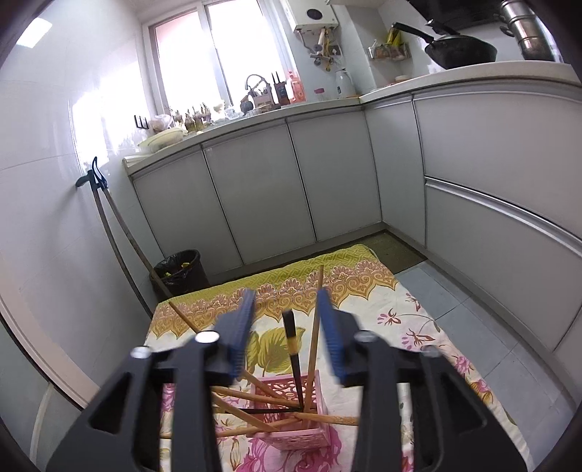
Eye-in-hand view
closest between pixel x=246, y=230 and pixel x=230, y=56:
Pixel x=246, y=230.
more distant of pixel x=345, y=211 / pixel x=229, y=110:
Pixel x=229, y=110.
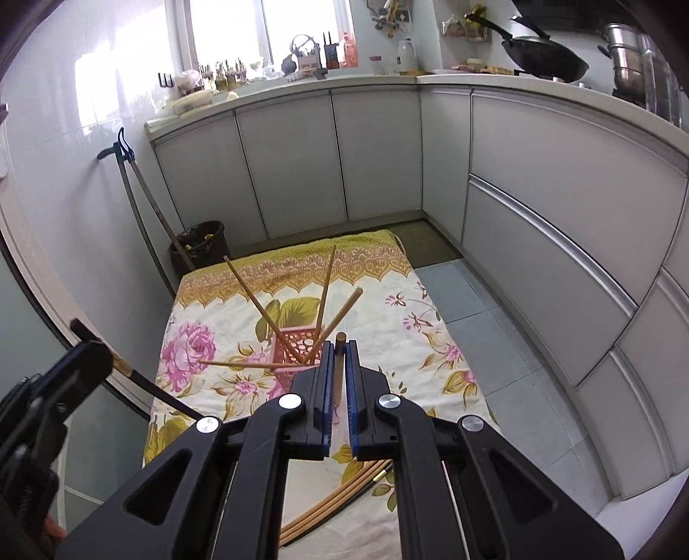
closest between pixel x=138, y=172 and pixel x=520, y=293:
Pixel x=138, y=172.
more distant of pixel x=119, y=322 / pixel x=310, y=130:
Pixel x=310, y=130.
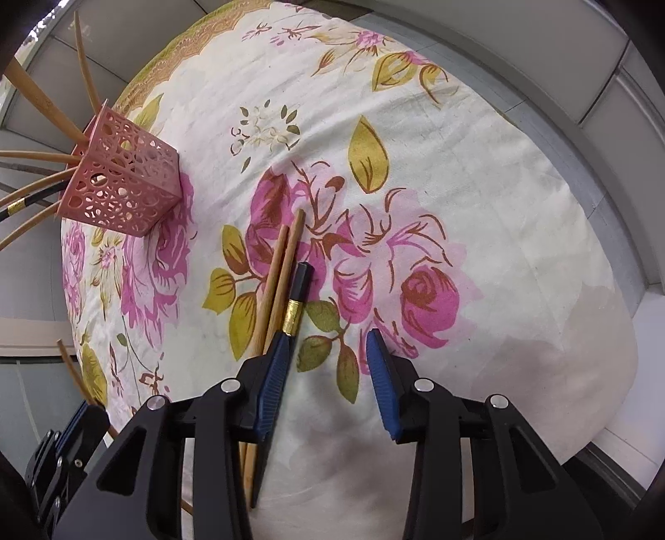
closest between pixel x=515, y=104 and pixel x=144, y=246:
Pixel x=144, y=246.
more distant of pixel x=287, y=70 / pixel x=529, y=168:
Pixel x=287, y=70.
